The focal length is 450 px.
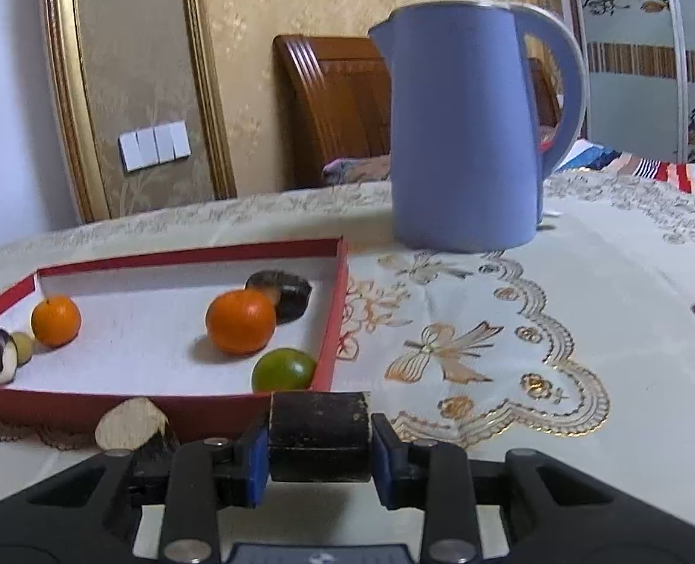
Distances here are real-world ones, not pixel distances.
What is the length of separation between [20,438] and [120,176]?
88.5 cm

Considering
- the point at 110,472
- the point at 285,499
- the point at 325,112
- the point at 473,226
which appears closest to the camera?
the point at 110,472

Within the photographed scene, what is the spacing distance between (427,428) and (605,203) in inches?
17.98

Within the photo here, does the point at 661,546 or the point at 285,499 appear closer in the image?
the point at 661,546

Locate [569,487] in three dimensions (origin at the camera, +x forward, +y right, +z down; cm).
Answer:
(7.2, 4.3, 3.8)

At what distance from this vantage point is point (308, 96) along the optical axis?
118.2 centimetres

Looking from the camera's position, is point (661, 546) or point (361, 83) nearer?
point (661, 546)

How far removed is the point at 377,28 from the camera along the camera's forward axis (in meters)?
0.382

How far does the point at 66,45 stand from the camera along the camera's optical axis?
75.8 centimetres

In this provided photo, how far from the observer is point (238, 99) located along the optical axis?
115.0 cm

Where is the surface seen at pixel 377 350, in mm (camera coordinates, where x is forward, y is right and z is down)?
(265, 18, 40)

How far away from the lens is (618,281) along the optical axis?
1.019 ft

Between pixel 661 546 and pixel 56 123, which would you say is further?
pixel 56 123

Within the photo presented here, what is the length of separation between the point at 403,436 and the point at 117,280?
0.303 meters

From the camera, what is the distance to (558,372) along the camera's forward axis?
224 mm

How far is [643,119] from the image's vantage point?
2.686 meters

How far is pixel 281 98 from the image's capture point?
124.4 centimetres

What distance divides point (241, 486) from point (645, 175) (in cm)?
213.5

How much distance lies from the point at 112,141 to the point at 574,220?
3.118 ft

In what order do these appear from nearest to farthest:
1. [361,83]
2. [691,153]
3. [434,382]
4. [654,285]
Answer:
[434,382], [654,285], [361,83], [691,153]

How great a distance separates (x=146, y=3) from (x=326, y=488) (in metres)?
1.144

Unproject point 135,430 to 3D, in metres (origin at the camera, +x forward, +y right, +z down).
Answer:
(0.165, -0.087, 0.061)

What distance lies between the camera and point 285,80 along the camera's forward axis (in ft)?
4.074
